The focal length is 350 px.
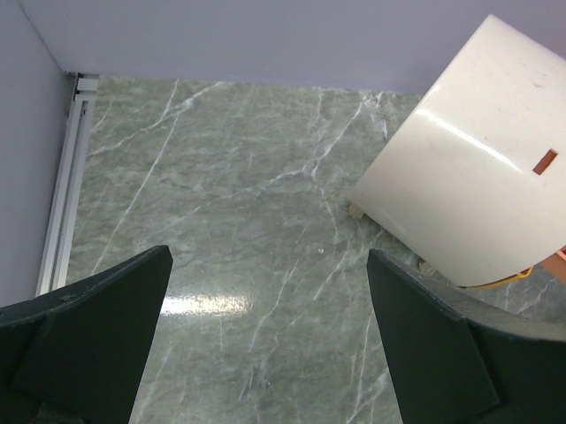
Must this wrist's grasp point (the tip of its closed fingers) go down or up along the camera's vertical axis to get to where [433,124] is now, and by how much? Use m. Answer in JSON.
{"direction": "up", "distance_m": 0.093}

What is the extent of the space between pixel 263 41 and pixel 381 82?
0.21 meters

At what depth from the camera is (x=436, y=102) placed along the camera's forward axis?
28.7cm

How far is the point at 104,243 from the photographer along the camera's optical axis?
17.42 inches

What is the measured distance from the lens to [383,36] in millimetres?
483

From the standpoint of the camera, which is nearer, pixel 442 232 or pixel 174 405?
pixel 442 232

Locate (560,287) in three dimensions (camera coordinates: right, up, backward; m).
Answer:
(0.412, -0.109, -0.507)

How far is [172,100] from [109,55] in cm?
10.7

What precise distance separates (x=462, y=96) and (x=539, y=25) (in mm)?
320

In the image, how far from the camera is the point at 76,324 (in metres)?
0.08

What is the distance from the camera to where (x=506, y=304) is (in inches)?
19.19

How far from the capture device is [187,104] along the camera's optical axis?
52.3 centimetres

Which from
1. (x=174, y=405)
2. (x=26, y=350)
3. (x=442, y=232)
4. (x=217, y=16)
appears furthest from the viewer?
(x=217, y=16)

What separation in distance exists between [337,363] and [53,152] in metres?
0.49

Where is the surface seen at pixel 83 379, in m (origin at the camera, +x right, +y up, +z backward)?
(-0.050, -0.042, -0.086)

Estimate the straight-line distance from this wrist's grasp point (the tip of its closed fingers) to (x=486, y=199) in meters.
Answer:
0.23

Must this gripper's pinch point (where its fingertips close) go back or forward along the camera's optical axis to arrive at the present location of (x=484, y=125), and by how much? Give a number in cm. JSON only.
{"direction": "forward", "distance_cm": 13.1}

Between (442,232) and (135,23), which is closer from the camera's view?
(442,232)

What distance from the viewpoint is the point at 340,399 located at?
0.42m

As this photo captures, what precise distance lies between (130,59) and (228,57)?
145mm

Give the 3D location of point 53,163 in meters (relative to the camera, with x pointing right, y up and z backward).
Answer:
(-0.327, 0.072, -0.491)

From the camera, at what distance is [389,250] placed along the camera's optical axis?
19.33 inches

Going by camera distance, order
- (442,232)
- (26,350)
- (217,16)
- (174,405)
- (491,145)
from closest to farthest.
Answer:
(26,350), (491,145), (442,232), (174,405), (217,16)

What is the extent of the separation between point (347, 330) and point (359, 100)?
362mm

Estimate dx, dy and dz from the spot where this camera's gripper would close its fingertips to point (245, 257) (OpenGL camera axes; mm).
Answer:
(-42, -40, -311)

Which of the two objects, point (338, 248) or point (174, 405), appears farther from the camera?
point (338, 248)

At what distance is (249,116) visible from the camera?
53.0cm
